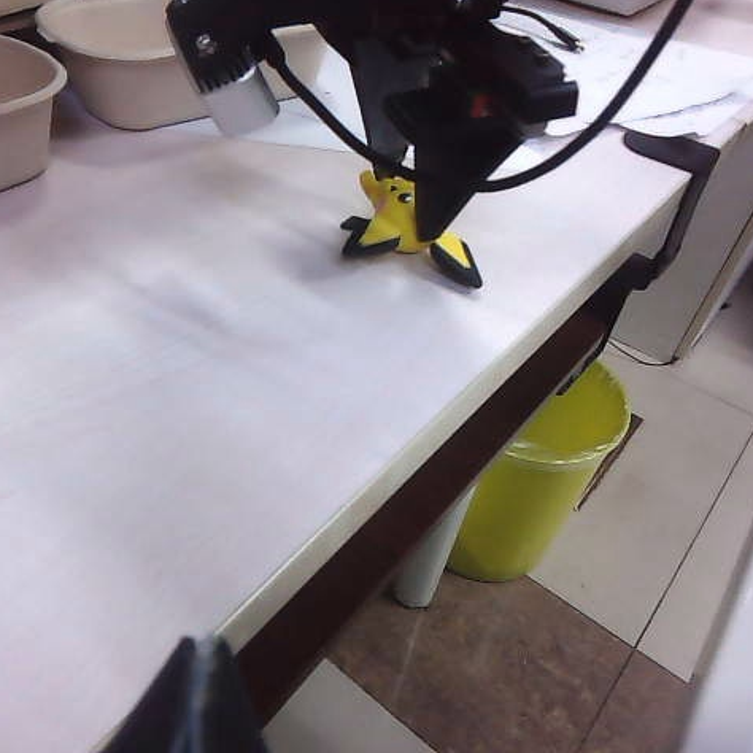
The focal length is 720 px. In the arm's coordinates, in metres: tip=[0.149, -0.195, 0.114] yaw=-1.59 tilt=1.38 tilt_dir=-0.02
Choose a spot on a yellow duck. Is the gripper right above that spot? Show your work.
Yellow duck: at (388, 232)
Going straight down, the gripper lands: below the picture
Offset right in the picture ≈ 0.059 m
Offset up in the picture ≈ 0.253 m
Picture right, in the arm's axes = (cos(yaw), sin(yaw)) = (cos(-1.59), sin(-1.59)) = (-0.019, -1.000)
Picture up, in the arm's axes = (-sin(yaw), cos(yaw)) = (1.000, -0.019)
Move = offset right · picture right + offset up · picture up = 0.059 · (-0.019, -1.000) + 0.253 · (1.000, -0.019) = (0.252, -0.064) m
Target = tip + move = (0.149, -0.195) + (0.252, -0.064) = (0.401, -0.259) m
Distance to move = √(0.252² + (-0.064)²) = 0.260 m
Lined up (within 0.02 m)? 0.260 ≥ 0.02, so no
